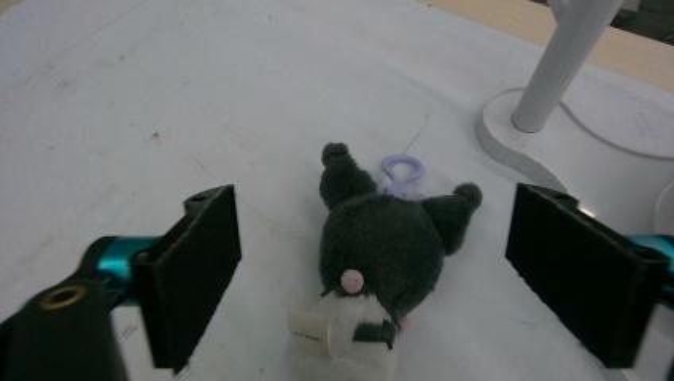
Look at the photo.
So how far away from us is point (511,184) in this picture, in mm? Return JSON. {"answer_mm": 218}
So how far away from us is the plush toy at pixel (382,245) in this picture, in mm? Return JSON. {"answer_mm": 153}
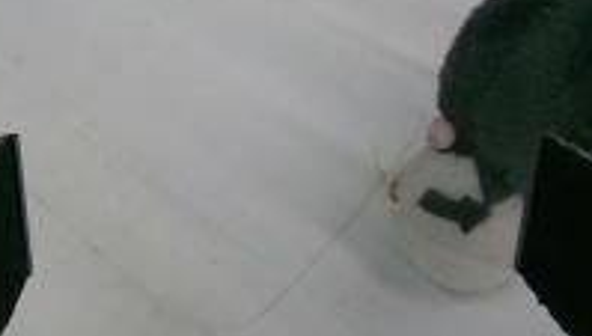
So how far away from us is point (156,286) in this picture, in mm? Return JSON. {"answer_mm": 240}
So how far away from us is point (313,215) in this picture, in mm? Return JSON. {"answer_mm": 256}
